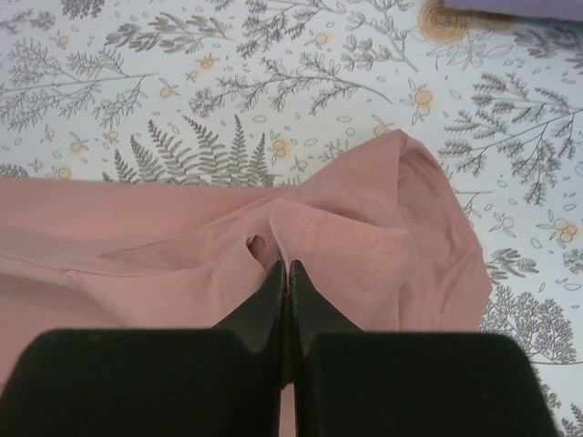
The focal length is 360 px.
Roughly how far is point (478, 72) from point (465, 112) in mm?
34

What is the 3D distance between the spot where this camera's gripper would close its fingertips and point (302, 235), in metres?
0.042

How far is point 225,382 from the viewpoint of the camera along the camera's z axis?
36 mm

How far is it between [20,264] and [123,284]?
0.276 ft

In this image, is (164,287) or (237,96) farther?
(237,96)

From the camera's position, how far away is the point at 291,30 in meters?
0.289

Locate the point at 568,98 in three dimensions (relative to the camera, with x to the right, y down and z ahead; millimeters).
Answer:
(207, -93, 264)

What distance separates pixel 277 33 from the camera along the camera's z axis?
0.290 m

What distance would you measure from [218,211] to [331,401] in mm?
242

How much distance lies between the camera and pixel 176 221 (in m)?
0.264

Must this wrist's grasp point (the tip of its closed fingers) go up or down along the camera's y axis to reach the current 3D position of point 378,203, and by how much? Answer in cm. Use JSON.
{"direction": "up", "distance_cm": 3.0}

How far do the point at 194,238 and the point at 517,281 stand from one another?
0.233 m

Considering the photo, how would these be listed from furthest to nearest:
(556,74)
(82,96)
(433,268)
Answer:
(82,96), (556,74), (433,268)

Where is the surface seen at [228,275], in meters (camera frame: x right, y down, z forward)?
(-0.033, 0.027, 0.185)

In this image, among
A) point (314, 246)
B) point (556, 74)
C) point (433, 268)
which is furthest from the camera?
point (556, 74)

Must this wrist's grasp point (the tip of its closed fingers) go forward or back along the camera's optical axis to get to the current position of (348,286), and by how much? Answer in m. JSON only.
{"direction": "forward", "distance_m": 0.038}

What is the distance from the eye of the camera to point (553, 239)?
0.841ft

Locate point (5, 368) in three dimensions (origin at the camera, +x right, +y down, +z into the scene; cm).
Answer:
(-22.4, 11.4, 27.7)

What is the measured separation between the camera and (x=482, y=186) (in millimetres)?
264

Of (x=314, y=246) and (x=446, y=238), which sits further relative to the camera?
(x=446, y=238)

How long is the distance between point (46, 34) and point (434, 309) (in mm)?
389

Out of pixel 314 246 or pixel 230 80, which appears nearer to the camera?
pixel 314 246

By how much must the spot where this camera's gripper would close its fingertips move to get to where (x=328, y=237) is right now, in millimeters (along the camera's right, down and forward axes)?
(21, -11, 40)

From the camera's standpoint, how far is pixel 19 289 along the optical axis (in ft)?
0.890

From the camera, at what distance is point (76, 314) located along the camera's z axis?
26.9 centimetres

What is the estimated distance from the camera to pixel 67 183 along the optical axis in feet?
0.949

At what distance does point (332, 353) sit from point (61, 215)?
30.3cm
